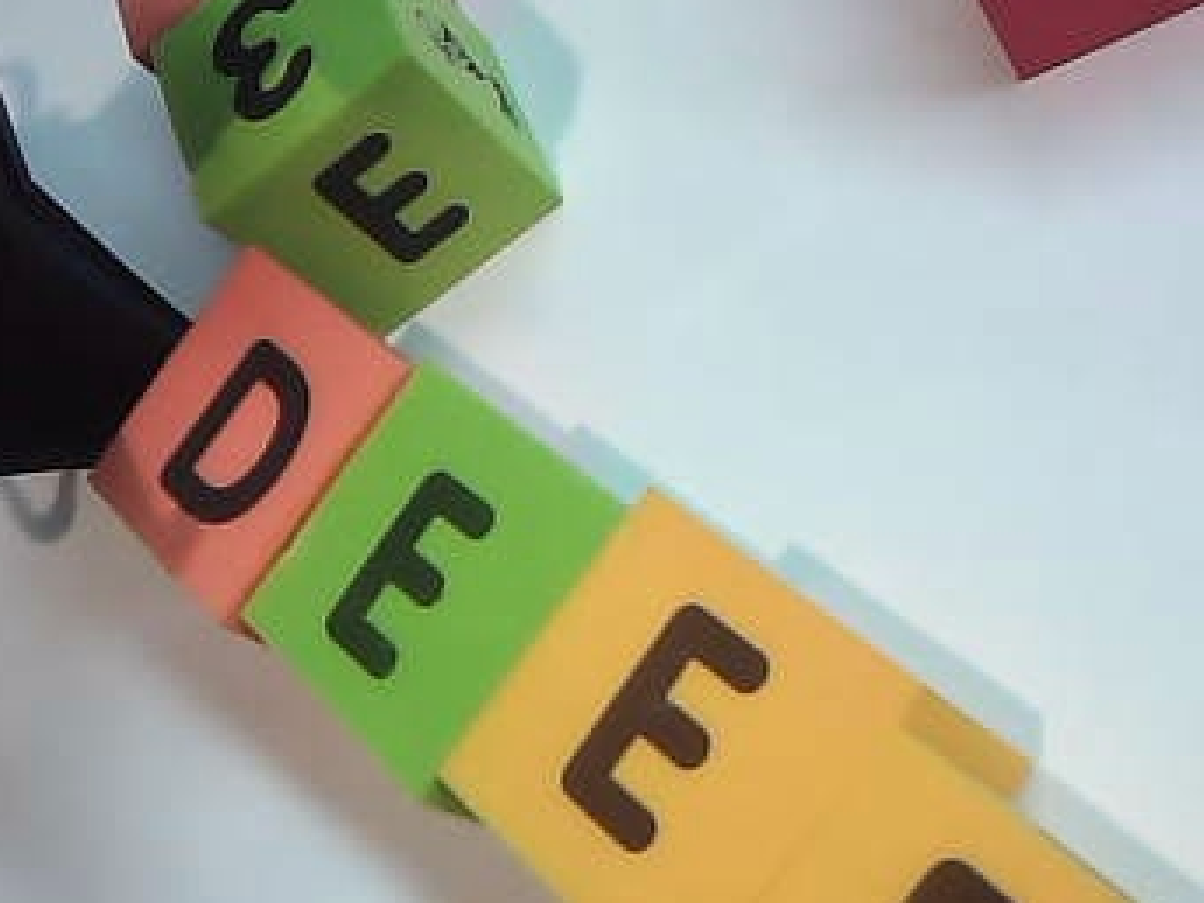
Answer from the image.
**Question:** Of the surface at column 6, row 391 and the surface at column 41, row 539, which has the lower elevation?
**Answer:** the surface at column 41, row 539

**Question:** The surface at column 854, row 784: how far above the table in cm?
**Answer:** 5.0 cm

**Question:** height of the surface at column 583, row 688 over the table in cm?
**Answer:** 5.0 cm

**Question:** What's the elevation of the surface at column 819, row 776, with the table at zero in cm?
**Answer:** 5.0 cm

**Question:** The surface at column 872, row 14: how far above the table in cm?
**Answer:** 0.0 cm

